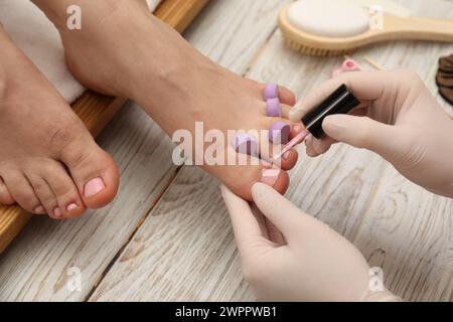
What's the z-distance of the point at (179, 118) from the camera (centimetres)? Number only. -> 65.5
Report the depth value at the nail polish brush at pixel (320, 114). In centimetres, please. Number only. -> 59.7
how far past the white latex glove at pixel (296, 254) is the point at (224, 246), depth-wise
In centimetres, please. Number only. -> 8.7
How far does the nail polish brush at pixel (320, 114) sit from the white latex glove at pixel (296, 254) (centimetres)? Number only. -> 10.3
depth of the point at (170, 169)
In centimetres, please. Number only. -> 68.8
